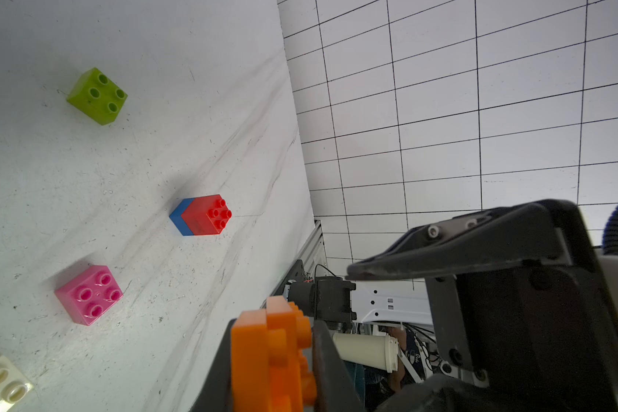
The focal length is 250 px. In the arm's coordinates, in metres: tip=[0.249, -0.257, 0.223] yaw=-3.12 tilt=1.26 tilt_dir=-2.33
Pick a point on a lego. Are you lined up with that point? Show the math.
Lego: pixel (92, 293)
Going straight down, the gripper lands at: (283, 332)
Gap right in the picture ≈ 0.032 m, ignoring height (the point only appears left of the landing spot because of the viewpoint)
Gap up in the picture ≈ 0.004 m
Picture right, in the arm's axes = (cos(yaw), sin(yaw)) = (cos(-3.12), sin(-3.12)) = (-1.000, -0.022)
Picture up, in the arm's axes = (-sin(yaw), cos(yaw)) = (0.022, -1.000)
Move = gap right × picture right + gap up × picture up = 0.032 × (-1.000, -0.022) + 0.004 × (0.022, -1.000) = (-0.032, -0.005) m
Goal = tip + move = (0.249, -0.257) + (-0.032, -0.005) = (0.217, -0.262) m
Length of the move = √((-0.032)² + (-0.005)²) = 0.032 m
Lined up (within 0.02 m)? 0.032 ≥ 0.02, so no
